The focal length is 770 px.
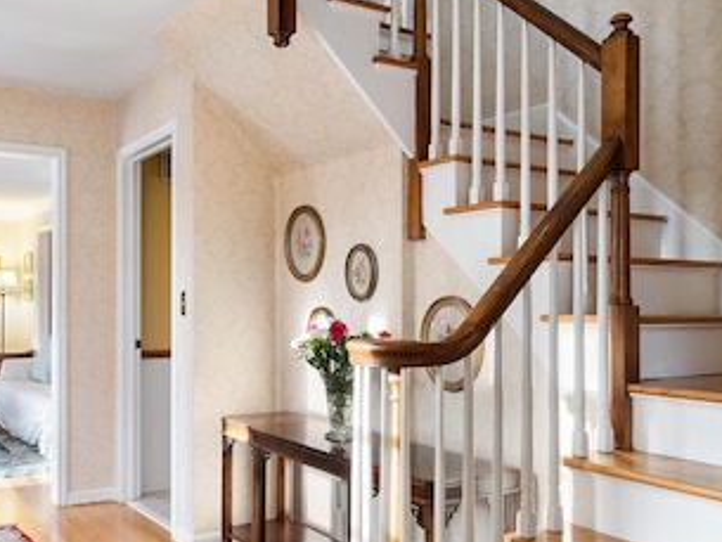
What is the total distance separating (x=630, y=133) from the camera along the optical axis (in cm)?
236

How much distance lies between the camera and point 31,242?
33.3 ft

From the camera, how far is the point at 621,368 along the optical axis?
2.31 meters

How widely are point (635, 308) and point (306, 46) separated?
156 cm

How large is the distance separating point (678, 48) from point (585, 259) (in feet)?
4.92

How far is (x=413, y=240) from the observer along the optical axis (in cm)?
327

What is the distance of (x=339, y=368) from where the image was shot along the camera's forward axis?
3184mm

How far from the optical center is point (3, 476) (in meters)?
4.97

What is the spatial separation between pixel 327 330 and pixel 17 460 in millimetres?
3591

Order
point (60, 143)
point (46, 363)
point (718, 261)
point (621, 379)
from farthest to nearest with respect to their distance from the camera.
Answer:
point (46, 363)
point (60, 143)
point (718, 261)
point (621, 379)

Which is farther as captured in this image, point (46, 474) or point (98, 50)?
point (46, 474)

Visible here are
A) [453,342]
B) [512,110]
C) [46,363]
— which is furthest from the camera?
[46,363]

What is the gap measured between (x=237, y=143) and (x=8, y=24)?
1206mm

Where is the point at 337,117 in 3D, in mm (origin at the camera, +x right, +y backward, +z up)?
(-116, -3312, 641)

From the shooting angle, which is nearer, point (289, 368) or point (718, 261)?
point (718, 261)

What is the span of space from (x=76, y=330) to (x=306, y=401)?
155 cm

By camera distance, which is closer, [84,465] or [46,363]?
[84,465]

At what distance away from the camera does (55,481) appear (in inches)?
168

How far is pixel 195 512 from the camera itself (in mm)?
3643

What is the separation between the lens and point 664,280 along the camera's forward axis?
2826 millimetres

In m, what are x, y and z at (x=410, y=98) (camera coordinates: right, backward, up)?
(0.18, -3.13, 0.67)

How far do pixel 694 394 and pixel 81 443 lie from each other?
11.3 feet

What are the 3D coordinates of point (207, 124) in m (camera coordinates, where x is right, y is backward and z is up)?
(-0.78, -3.84, 0.73)
